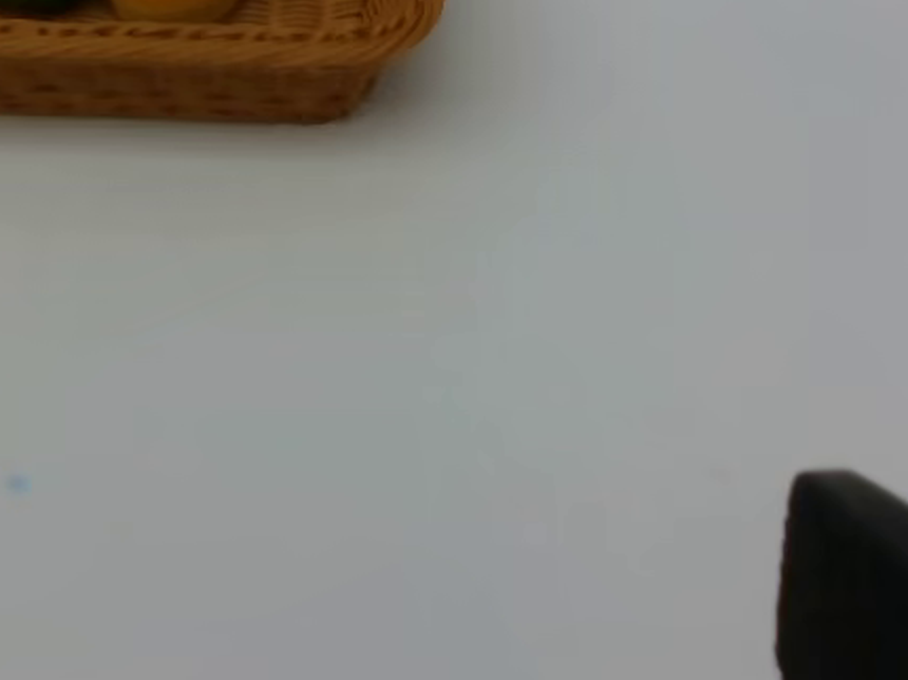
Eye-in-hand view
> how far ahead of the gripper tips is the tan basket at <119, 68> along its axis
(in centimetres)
39.8 centimetres
